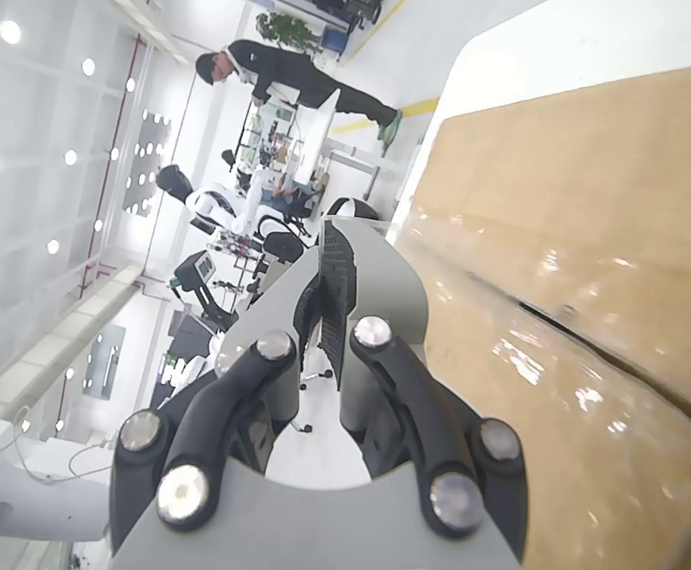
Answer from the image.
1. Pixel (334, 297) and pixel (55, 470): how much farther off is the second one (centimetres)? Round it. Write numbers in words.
forty-one centimetres
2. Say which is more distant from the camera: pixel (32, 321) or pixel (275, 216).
pixel (32, 321)
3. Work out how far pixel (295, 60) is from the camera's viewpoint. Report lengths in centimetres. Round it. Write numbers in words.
two hundred seventeen centimetres
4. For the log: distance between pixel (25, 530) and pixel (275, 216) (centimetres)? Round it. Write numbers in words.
one hundred ninety-nine centimetres
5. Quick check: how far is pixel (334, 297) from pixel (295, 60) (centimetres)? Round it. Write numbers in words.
two hundred fifty-two centimetres
